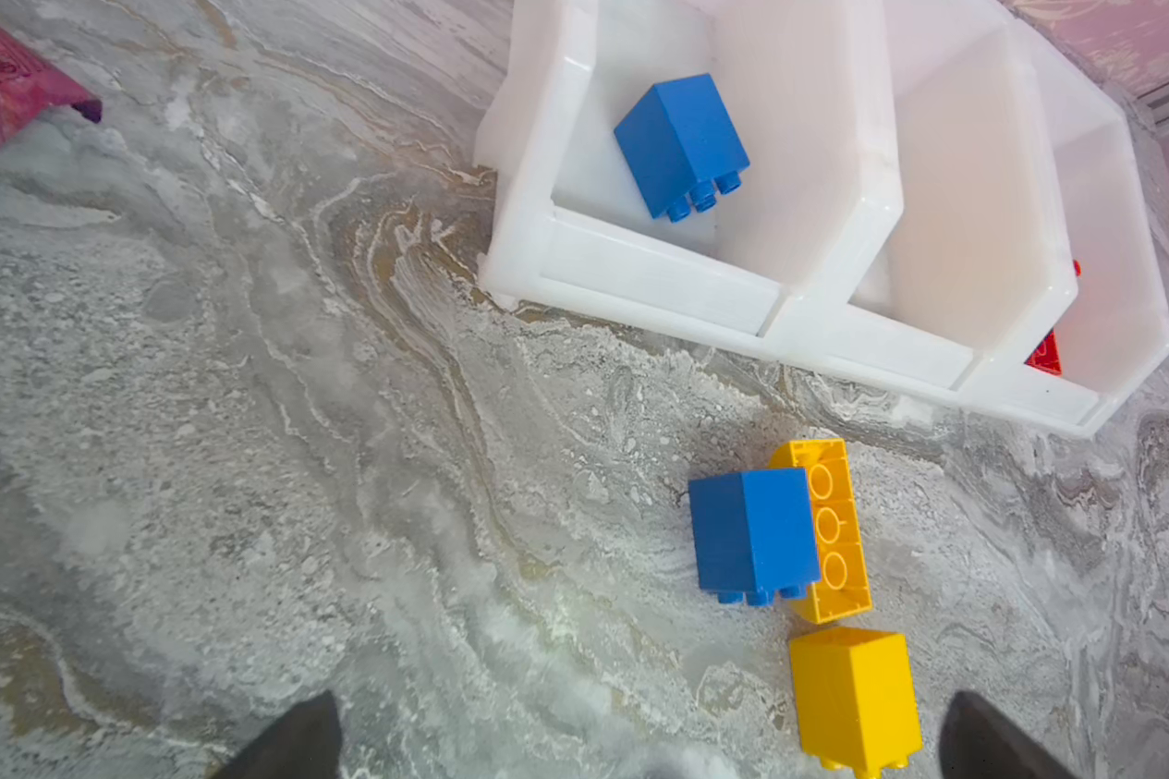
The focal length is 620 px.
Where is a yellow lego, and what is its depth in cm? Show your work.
Pixel: (853, 669)
Edge pixels: (797, 712), (914, 695)
Size in the image = √((914 - 797)² + (712 - 695)²) = 118 px
Physical size ≈ 4.4 cm
Depth = focal length · physical size / size in the image = 620 · 4.4 / 118 = 23.1 cm
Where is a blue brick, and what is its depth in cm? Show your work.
Pixel: (748, 507)
Edge pixels: (696, 545), (814, 531)
Size in the image = √((814 - 696)² + (545 - 531)²) = 119 px
Physical size ≈ 4.3 cm
Depth = focal length · physical size / size in the image = 620 · 4.3 / 119 = 22.4 cm
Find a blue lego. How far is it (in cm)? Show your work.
Pixel: (675, 134)
Edge pixels: (631, 169), (732, 124)
Size in the image = √((732 - 631)² + (169 - 124)²) = 111 px
Physical size ≈ 4.3 cm
Depth = focal length · physical size / size in the image = 620 · 4.3 / 111 = 24.0 cm
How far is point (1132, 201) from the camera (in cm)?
35.5
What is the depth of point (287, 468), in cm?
17.1
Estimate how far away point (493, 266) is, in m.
0.183
